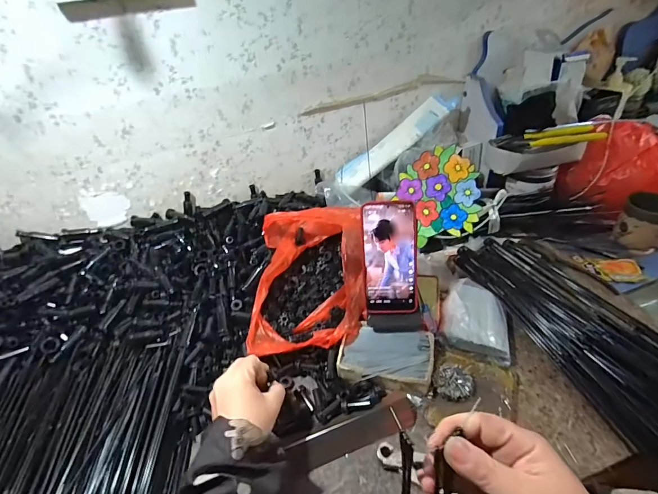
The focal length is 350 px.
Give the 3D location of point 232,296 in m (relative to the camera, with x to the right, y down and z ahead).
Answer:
(-0.165, 0.084, 0.604)

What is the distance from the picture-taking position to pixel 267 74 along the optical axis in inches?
26.47

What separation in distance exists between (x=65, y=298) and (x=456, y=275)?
0.702 meters

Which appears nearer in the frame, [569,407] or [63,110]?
[569,407]

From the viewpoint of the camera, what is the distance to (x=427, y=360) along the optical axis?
19.22 inches

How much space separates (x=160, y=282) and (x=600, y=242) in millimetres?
909

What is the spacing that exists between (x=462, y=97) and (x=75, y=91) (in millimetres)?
789

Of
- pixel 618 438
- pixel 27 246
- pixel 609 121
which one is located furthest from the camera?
pixel 609 121

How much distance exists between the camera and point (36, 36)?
53.9cm

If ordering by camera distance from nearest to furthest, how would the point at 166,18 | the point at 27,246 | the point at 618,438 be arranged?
the point at 618,438
the point at 166,18
the point at 27,246

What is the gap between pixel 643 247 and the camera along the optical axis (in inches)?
28.20

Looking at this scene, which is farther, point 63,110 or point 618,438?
point 63,110

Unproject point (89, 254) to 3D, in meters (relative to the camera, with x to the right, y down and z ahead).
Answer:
(-0.472, 0.014, 0.693)

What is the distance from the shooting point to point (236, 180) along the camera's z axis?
0.773 metres

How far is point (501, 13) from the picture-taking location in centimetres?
76.2

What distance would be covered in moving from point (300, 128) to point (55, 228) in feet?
1.752

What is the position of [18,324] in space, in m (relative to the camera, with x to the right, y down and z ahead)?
(-0.525, 0.131, 0.595)

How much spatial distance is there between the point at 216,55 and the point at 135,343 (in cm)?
51.2

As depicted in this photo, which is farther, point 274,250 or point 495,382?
point 274,250

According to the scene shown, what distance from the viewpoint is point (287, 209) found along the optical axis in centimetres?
74.9

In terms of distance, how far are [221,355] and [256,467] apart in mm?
237

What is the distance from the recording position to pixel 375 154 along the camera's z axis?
2.660 feet

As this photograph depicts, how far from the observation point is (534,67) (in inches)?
31.25
